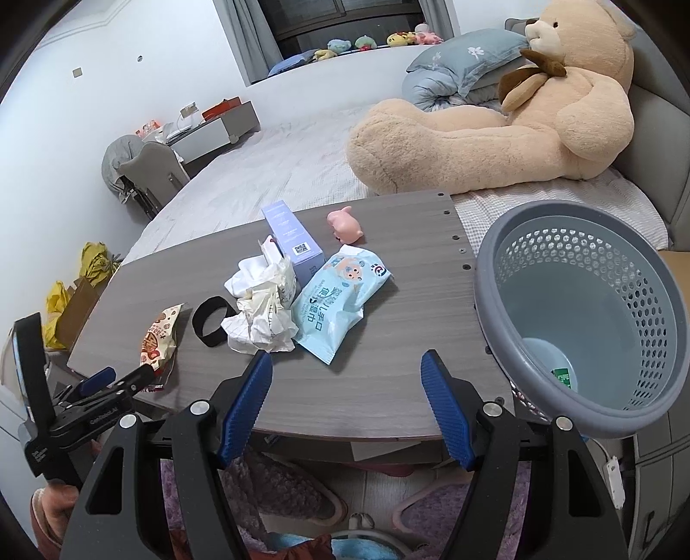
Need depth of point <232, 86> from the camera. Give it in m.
approx. 1.305 meters
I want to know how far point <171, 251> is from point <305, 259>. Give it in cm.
approx. 38.2 centimeters
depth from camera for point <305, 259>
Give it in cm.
approx. 23.6 centimeters
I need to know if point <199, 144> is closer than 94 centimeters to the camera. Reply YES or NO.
NO
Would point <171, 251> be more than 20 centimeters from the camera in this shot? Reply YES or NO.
YES
